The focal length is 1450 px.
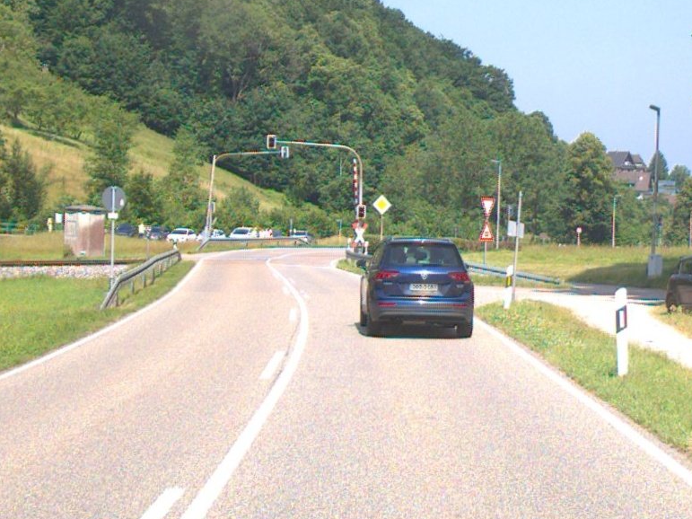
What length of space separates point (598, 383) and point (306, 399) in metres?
3.39

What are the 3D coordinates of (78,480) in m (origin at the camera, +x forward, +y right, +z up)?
(9.95, -1.80, -1.43)

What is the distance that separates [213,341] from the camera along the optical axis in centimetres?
2352

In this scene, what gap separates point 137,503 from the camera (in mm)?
9036

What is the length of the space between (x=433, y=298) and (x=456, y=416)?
32.1 ft

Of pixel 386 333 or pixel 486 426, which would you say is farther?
pixel 386 333

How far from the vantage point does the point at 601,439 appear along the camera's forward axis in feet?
39.6

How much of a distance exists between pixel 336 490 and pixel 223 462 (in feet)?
4.88

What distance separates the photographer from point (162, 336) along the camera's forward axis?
80.6 feet

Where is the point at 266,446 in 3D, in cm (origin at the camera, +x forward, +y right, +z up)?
(1148, -62, -140)

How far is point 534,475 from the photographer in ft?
33.0

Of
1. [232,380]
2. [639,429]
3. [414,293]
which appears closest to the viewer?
[639,429]

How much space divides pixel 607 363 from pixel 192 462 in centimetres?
846

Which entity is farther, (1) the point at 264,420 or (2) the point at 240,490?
(1) the point at 264,420

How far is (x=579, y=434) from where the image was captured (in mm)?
12380

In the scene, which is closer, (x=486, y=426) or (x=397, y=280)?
(x=486, y=426)

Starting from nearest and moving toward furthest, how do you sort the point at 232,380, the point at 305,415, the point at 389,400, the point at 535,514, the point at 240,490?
the point at 535,514 → the point at 240,490 → the point at 305,415 → the point at 389,400 → the point at 232,380

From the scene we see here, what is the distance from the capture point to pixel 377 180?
61.3 metres

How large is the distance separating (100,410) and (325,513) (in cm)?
596

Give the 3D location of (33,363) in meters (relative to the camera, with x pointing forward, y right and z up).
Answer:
(19.62, -4.15, -1.31)

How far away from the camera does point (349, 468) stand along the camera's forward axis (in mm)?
10343

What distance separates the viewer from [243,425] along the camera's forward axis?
509 inches

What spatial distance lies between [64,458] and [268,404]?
12.7ft
